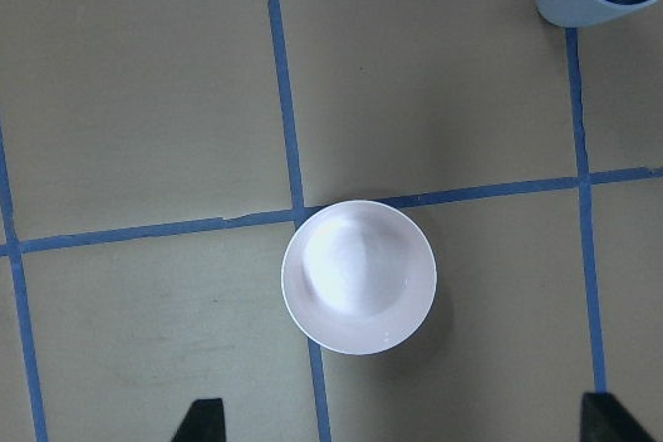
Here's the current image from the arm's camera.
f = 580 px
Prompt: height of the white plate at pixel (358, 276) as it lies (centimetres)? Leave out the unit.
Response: 3.9

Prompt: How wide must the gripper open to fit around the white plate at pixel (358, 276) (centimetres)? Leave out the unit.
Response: 12.0

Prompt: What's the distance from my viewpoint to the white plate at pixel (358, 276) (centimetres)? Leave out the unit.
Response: 49.1

